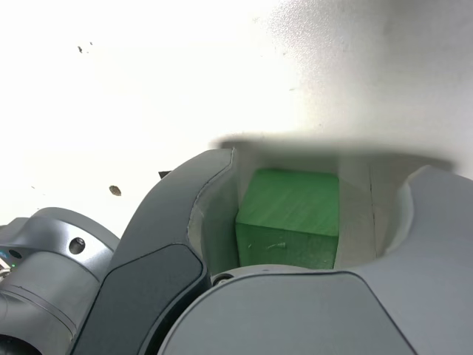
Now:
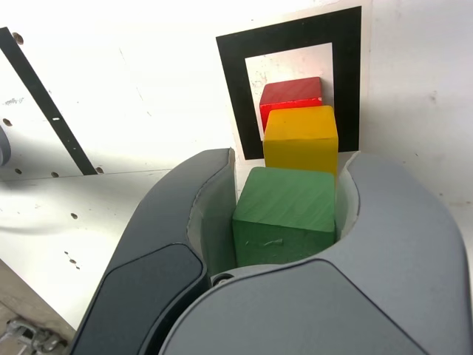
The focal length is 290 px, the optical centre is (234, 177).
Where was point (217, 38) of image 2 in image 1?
out of view
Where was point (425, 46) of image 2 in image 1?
out of view
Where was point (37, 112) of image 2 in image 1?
hidden
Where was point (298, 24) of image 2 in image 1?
out of view
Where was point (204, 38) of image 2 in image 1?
out of view
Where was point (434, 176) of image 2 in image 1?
out of view
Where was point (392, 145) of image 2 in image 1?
out of view
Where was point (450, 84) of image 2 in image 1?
out of view
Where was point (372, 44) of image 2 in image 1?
out of view
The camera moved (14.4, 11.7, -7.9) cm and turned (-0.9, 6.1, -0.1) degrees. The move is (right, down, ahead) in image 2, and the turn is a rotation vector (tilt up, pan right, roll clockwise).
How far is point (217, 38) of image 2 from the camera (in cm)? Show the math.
In image 1: out of view, so can't triangulate
Estimated depth ≈ 20.7 cm
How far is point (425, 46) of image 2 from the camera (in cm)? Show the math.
In image 1: out of view, so can't triangulate
Estimated depth ≈ 18.5 cm
